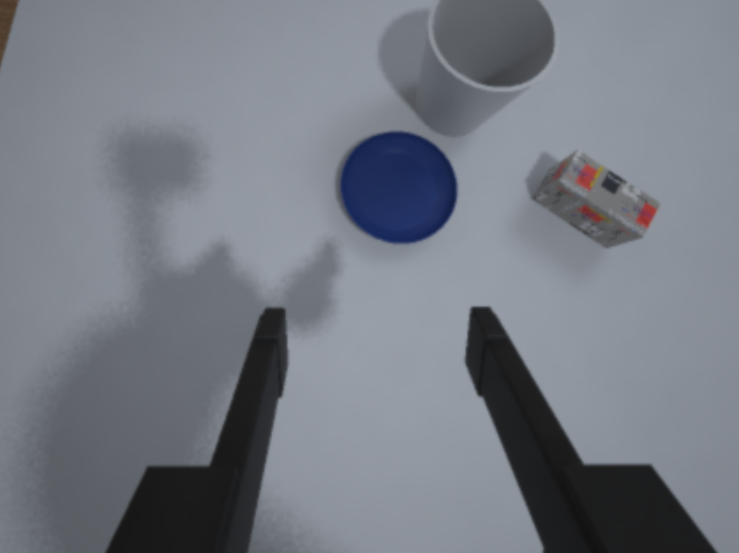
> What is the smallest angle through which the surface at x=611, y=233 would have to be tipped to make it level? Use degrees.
90
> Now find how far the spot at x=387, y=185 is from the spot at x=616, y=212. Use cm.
16.6
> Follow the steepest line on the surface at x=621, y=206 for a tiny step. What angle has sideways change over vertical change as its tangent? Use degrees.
90
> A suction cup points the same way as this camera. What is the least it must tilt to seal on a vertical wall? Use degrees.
80
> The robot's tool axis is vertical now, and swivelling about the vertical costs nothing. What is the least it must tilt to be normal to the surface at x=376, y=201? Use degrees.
0
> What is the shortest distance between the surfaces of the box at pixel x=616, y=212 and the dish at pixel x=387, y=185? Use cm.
6.5
